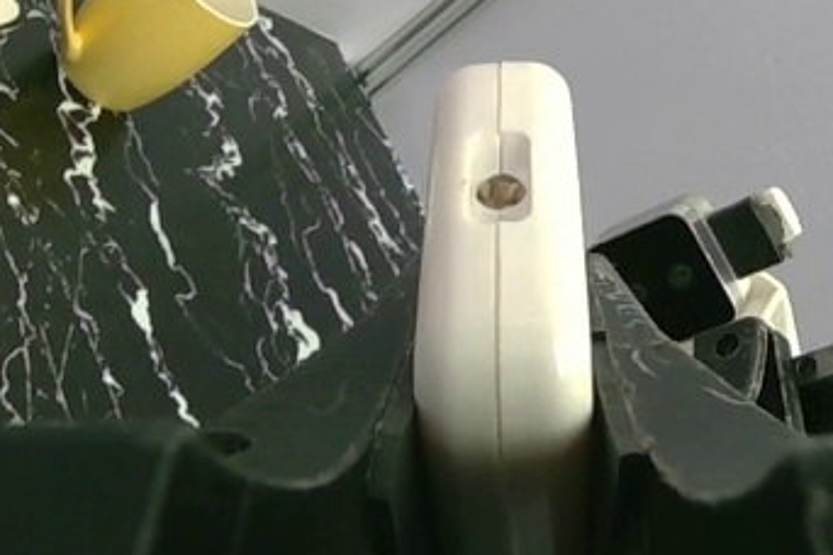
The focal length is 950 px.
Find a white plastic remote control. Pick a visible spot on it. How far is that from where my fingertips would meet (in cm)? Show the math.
Where the fingertips would meet: pixel (512, 278), depth ~ 14.9 cm
White plastic remote control: pixel (502, 342), depth ~ 8.8 cm
Forward = object depth - fingertip depth = 8.8 - 14.9 = -6.1 cm
Right of the fingertips ~ 0.0 cm
Down from the fingertips ~ -0.2 cm
Straight-line distance = sqrt(forward**2 + right**2 + down**2) = sqrt((-6.1)**2 + 0.0**2 + (-0.2)**2) = 6.1 cm
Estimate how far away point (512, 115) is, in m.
0.11
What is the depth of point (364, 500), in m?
0.07
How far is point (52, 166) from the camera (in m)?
0.51
